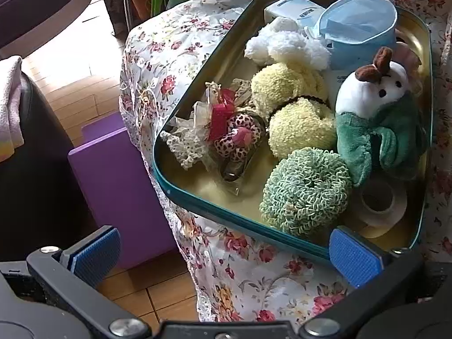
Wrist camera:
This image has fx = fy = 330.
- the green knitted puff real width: 5.3 centimeters
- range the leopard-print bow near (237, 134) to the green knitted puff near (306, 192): 7.8 centimeters
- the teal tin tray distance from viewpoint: 24.7 centimeters
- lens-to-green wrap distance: 19.4 centimeters
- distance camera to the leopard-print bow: 24.7 centimeters
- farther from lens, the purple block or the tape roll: The purple block
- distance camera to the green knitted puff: 19.0 centimeters
